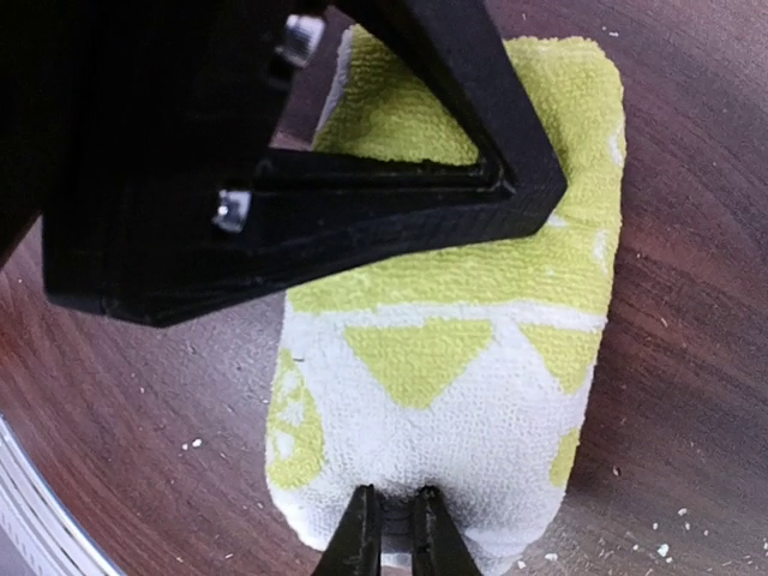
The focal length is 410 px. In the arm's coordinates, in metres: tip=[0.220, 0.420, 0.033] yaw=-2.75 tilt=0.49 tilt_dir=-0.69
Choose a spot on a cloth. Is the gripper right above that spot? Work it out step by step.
Cloth: pixel (436, 369)
Going straight down, the gripper lands at: (396, 503)
Offset right in the image ≈ 0.012 m
Offset up in the image ≈ 0.038 m
Image right, in the arm's axes = (cos(yaw), sin(yaw)) = (cos(-2.75), sin(-2.75)) = (-0.924, -0.382)
Image up, in the arm's axes = (-sin(yaw), cos(yaw)) = (0.382, -0.924)
Move = offset right × image right + offset up × image up = 0.012 × (-0.924, -0.382) + 0.038 × (0.382, -0.924) = (0.003, -0.040) m
New position = tip + move = (0.220, 0.420) + (0.003, -0.040) = (0.223, 0.380) m
Distance to move = √(0.003² + (-0.040)²) = 0.040 m
Lined up (within 0.02 m)? 0.040 ≥ 0.02, so no
